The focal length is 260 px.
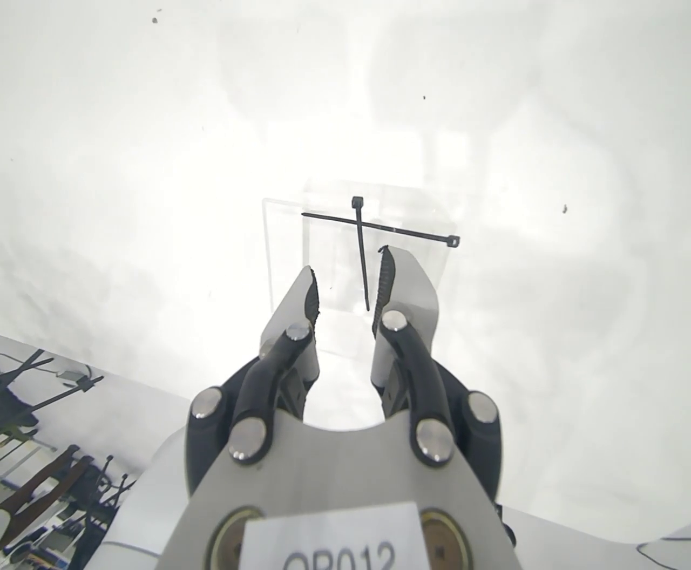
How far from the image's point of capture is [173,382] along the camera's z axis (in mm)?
300

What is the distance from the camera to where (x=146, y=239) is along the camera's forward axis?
207 mm

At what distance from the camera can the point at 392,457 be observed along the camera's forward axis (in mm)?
55

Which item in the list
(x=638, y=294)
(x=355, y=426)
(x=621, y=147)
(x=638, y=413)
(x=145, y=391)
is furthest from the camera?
(x=145, y=391)

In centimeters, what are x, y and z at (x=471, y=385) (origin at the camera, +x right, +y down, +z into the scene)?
(9.6, 9.1, 19.4)

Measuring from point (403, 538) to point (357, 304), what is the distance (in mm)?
143

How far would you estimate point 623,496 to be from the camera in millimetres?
203

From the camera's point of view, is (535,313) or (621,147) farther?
(535,313)

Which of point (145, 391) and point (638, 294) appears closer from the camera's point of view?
point (638, 294)

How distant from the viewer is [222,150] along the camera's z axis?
156 mm

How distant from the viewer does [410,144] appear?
131 millimetres

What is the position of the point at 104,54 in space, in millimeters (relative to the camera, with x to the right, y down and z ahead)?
(-152, -133, 145)

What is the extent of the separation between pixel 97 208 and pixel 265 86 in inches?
7.48

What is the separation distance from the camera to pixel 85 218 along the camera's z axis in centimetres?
21.3

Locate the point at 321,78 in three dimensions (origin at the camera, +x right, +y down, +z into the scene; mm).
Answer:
(-15, -101, 126)

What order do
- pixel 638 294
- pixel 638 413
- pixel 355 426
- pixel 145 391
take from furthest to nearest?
pixel 145 391
pixel 355 426
pixel 638 413
pixel 638 294

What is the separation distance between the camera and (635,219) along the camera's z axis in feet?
0.40

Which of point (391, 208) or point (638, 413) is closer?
point (391, 208)

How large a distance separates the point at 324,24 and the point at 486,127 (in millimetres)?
93

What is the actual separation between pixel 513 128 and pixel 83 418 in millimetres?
4075

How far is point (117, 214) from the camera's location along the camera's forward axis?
0.661 feet

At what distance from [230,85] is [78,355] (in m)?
0.43

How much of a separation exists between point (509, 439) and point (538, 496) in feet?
0.28
